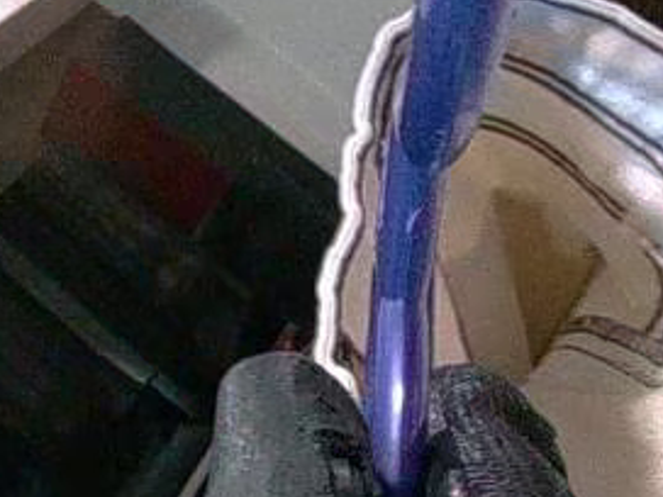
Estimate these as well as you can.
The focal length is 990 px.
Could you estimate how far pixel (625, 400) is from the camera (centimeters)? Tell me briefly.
Looking through the camera, pixel (625, 400) is about 23.6 cm away.
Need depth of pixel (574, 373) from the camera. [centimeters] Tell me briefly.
In camera coordinates, pixel (574, 373) has a depth of 24.3 cm.
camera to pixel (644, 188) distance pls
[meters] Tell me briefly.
The distance between the lens and pixel (644, 188) is 0.218 m.
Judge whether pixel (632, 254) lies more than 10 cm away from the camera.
yes
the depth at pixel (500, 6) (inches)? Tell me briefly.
Looking through the camera, pixel (500, 6) is about 2.9 in away.
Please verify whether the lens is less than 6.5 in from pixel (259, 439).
yes
